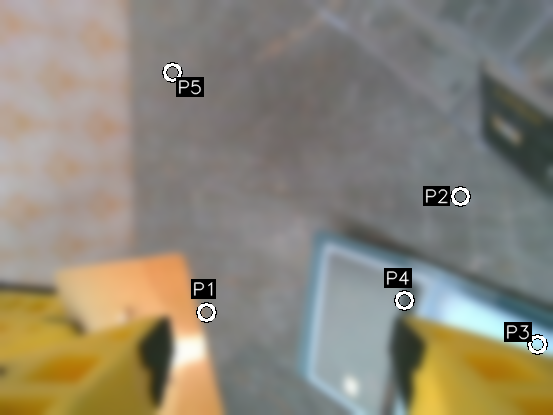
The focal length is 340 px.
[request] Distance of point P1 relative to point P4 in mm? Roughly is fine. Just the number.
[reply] 266
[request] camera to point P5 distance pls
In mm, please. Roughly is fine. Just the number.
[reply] 396
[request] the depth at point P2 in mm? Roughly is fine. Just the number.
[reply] 151
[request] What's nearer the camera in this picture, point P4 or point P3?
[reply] point P3
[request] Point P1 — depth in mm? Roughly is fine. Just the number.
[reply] 378
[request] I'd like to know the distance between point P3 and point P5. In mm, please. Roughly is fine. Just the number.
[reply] 408
